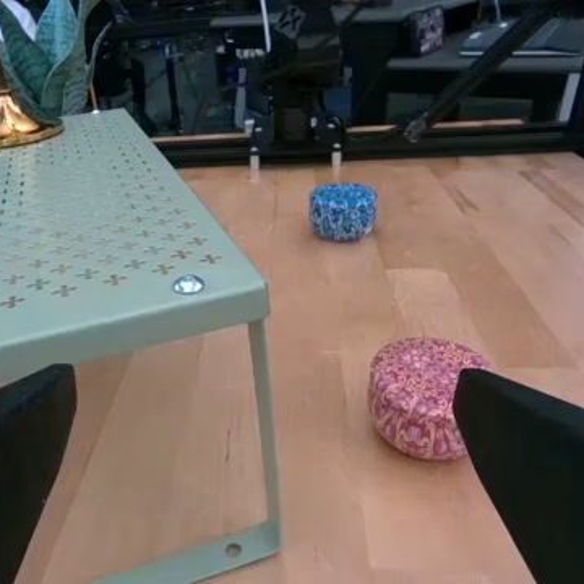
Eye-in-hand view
the round blue patterned dish seen at (344, 200) distance from lens: 486 mm.
width of the round blue patterned dish seen at (344, 200): 59 mm.
